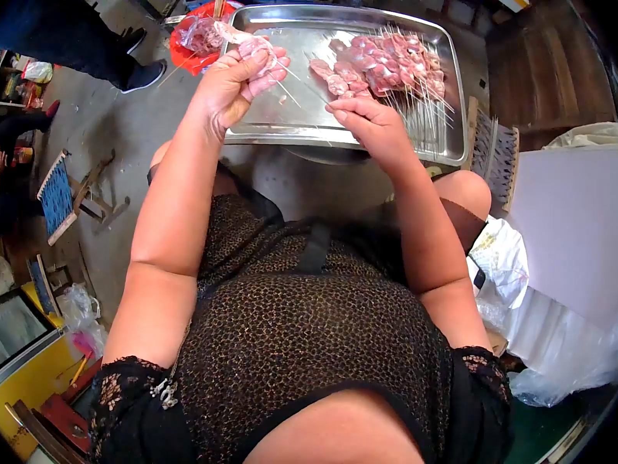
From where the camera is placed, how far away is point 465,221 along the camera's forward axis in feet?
1.081

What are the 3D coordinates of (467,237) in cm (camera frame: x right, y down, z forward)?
(26.8, 1.2, 33.8)

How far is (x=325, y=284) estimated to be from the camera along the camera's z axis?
23.5 centimetres

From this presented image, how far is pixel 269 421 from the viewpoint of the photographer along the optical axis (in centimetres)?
13.0

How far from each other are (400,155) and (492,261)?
0.533 metres

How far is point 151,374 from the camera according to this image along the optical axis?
5.57 inches

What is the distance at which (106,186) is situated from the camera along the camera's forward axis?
733mm

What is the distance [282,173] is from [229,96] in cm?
56.3

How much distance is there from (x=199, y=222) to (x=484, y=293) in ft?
2.579

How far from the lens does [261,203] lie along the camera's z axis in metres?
0.516

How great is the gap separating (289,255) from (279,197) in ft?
1.549

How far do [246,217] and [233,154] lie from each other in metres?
0.488

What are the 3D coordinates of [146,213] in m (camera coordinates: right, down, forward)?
(-0.194, -0.020, 0.235)

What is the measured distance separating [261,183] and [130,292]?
63.7 centimetres

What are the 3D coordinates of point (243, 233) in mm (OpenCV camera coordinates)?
(-106, 3, 373)

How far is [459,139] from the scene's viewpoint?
0.391m

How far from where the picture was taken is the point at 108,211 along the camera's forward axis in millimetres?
775

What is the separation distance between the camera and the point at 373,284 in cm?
24.3
